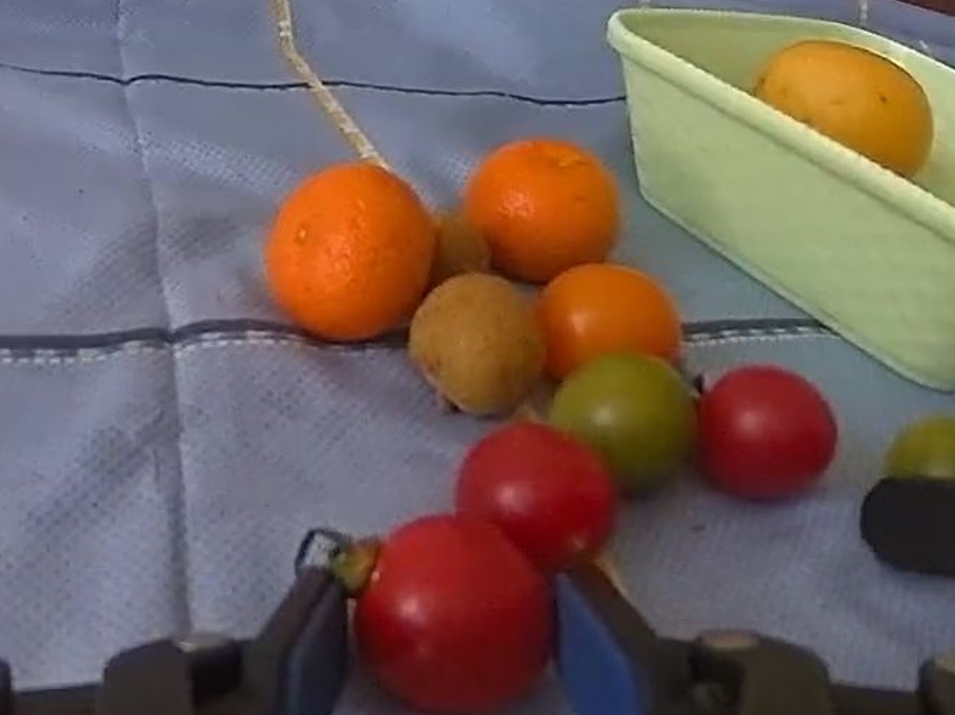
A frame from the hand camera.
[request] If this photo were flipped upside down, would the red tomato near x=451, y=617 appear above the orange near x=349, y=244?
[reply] yes
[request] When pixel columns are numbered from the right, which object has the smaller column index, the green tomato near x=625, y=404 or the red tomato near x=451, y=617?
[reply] the green tomato
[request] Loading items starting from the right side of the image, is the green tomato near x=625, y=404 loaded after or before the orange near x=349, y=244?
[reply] before
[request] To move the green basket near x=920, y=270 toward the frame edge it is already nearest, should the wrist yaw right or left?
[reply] left
